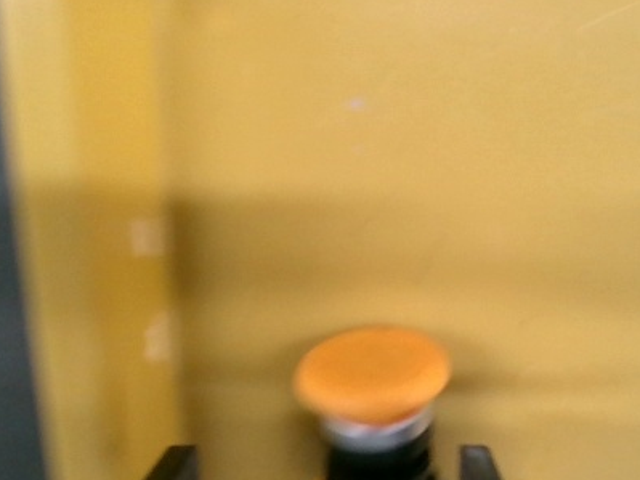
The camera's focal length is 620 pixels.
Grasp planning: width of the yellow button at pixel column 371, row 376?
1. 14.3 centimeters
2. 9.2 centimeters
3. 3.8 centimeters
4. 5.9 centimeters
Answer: 3
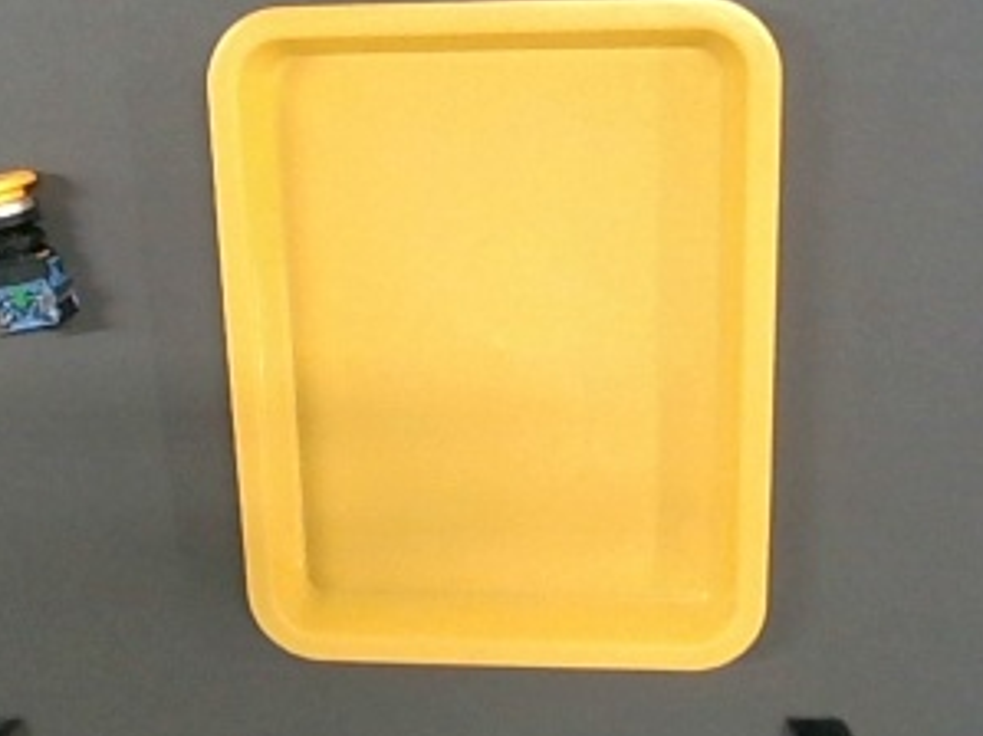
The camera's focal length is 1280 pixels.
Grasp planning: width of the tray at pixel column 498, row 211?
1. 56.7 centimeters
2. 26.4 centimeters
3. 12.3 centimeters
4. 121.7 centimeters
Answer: 2
